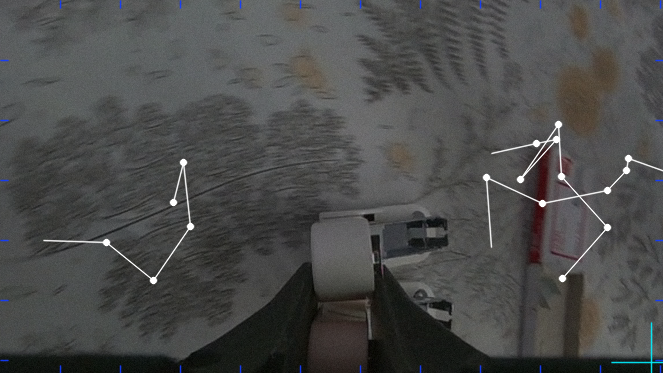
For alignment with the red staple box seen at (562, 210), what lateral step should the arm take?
Right: 0.124 metres
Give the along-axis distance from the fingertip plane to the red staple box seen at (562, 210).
0.084 metres
